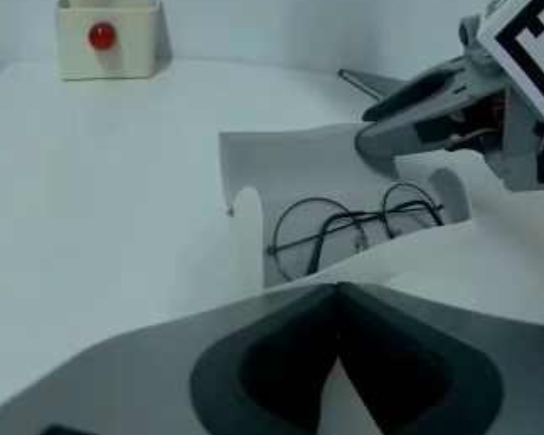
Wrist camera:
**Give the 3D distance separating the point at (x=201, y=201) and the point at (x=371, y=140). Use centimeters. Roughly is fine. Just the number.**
13

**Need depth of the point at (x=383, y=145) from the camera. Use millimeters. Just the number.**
179

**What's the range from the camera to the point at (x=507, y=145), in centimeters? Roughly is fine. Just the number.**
12

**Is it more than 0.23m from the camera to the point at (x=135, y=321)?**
No

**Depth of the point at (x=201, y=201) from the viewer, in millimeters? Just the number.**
171

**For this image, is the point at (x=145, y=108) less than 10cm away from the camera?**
No

